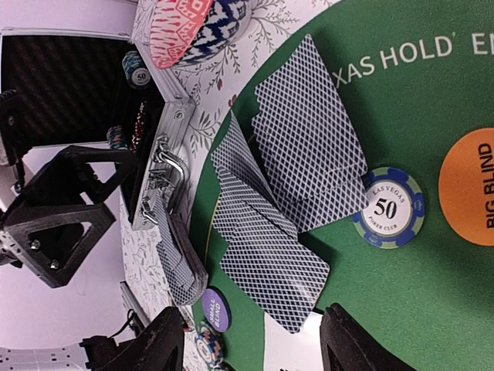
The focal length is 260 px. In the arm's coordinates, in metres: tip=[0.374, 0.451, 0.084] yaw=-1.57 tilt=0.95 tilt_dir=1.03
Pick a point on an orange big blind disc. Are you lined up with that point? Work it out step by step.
Orange big blind disc: at (467, 170)
Where the gripper would land if lowered vertically: (342, 273)
Offset right in the picture ≈ 0.066 m
Offset up in the picture ≈ 0.055 m
Picture right, in the arm's axes = (cos(yaw), sin(yaw)) = (cos(-1.57), sin(-1.57)) = (0.001, -1.000)
Picture up, in the arm's axes = (-sin(yaw), cos(yaw)) = (1.000, 0.001)
Move = offset right × picture right + offset up × picture up = 0.066 × (0.001, -1.000) + 0.055 × (1.000, 0.001) = (0.055, -0.066) m
Goal = tip + move = (0.374, 0.451) + (0.055, -0.066) = (0.429, 0.385) m
Length of the move = √(0.055² + (-0.066)²) = 0.086 m
Lined up (within 0.02 m)? 0.086 ≥ 0.02, so no
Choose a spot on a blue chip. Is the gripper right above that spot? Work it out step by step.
Blue chip: at (391, 219)
Where the gripper would land if lowered vertically: (342, 273)
Offset right in the picture ≈ 0.029 m
Offset up in the picture ≈ 0.033 m
Picture right, in the arm's axes = (cos(yaw), sin(yaw)) = (cos(-1.57), sin(-1.57)) = (0.001, -1.000)
Picture up, in the arm's axes = (-sin(yaw), cos(yaw)) = (1.000, 0.001)
Move = offset right × picture right + offset up × picture up = 0.029 × (0.001, -1.000) + 0.033 × (1.000, 0.001) = (0.033, -0.029) m
Goal = tip + move = (0.374, 0.451) + (0.033, -0.029) = (0.407, 0.422) m
Length of the move = √(0.033² + (-0.029)²) = 0.044 m
Lined up (within 0.02 m)? 0.044 ≥ 0.02, so no
